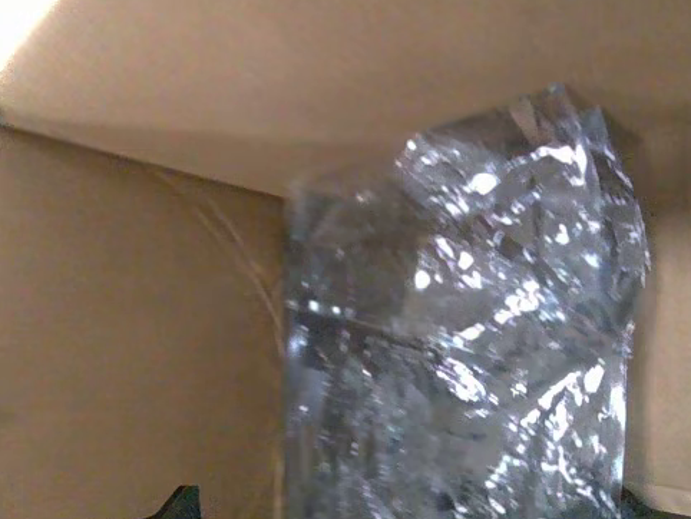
<question>need distance pixel <458, 369> to pixel <521, 129>
[cm]</question>
<answer>9.2 centimetres.</answer>
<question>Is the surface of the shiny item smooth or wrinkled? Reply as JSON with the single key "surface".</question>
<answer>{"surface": "wrinkled"}</answer>
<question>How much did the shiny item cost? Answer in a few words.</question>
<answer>Can't tell from the photo.</answer>
<question>Which is farther from the spot the photo was taken from, pixel <181, 463> or pixel <620, 55>?</question>
<answer>Pixel <181, 463>.</answer>
<question>If I drew a straight line from pixel <620, 55> to the bag @ <468, 396>, how long would it be? [cm]</question>
<answer>12.7 centimetres.</answer>
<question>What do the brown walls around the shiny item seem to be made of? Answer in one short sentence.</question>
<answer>They seem to be made of cardboard.</answer>
